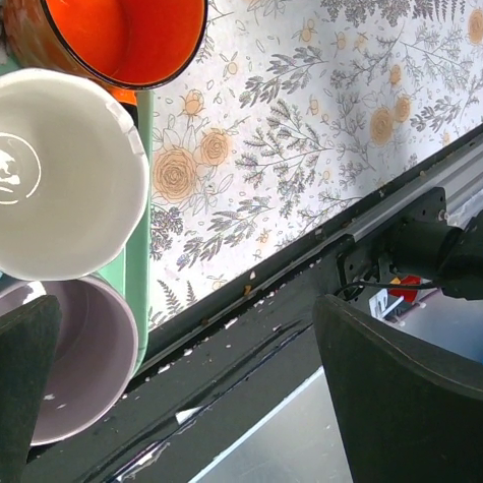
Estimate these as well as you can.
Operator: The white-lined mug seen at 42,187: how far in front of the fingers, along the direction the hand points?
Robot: Around 0.104 metres forward.
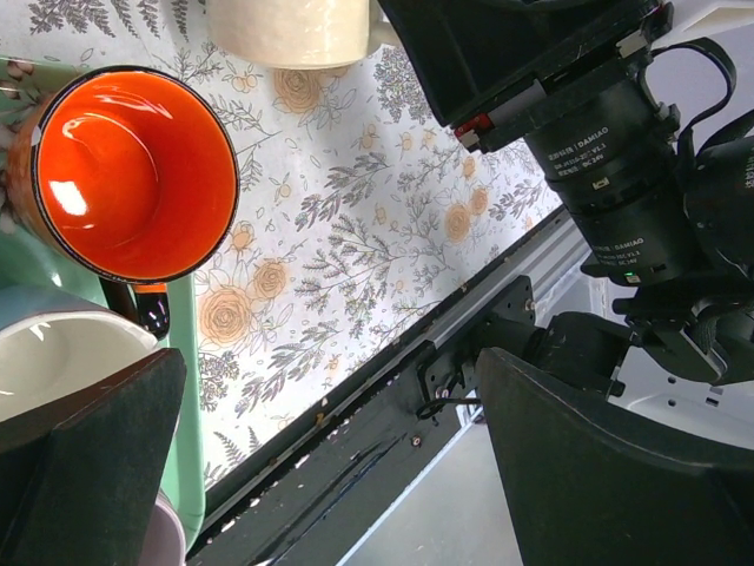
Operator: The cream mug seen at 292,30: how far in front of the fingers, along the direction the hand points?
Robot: Around 0.174 metres forward.
